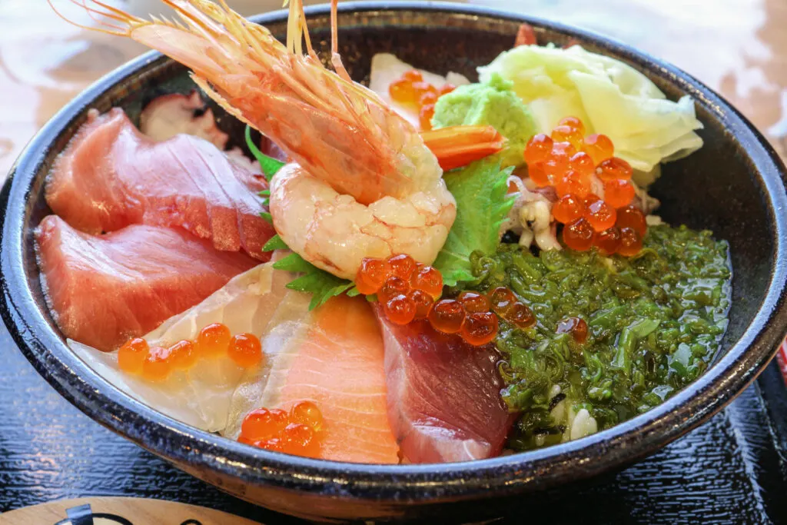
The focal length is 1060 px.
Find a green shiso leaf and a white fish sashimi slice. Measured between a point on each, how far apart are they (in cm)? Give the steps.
Green shiso leaf: at (473, 217), depth ≈ 22.7 cm
White fish sashimi slice: at (207, 374), depth ≈ 20.9 cm
Offset across the image ≈ 6.2 cm
Depth offset = 22.7 - 20.9 = 1.8 cm
Total distance = √(offset across the image² + depth offset²) = √(6.2² + 1.8²) = 6.5 cm
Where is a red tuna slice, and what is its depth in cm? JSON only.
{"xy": [156, 187], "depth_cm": 23.7}
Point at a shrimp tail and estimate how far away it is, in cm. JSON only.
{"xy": [463, 144], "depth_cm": 22.9}
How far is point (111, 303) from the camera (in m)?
0.215
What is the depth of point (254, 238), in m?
0.231
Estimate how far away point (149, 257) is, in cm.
22.5
